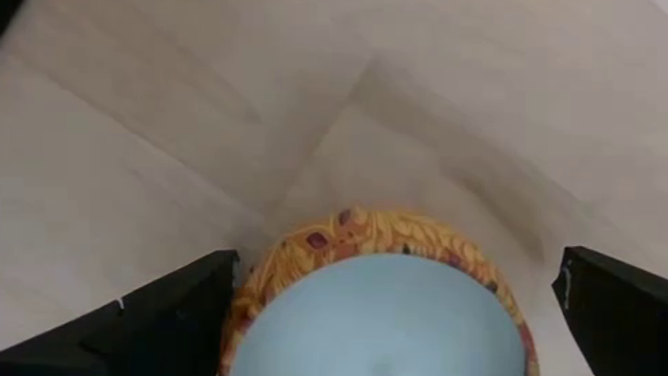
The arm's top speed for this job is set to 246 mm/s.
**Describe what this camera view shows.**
A rounded object with a plain pale blue face and a yellow-orange patterned border sits at the bottom of the view, partly cut off. Black gripper fingers are on either side of it. Behind it is a pale, wood-look surface with faint seams and grain.

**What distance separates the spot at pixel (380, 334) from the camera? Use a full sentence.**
The depth of the spot at pixel (380, 334) is 3.4 inches.

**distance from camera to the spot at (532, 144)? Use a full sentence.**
The photo places the spot at (532, 144) at a depth of 4.2 inches.

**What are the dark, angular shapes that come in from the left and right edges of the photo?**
The gripper's fingers

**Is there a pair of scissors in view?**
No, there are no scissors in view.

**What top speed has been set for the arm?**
The arm's top speed is set to 246 mm/s.

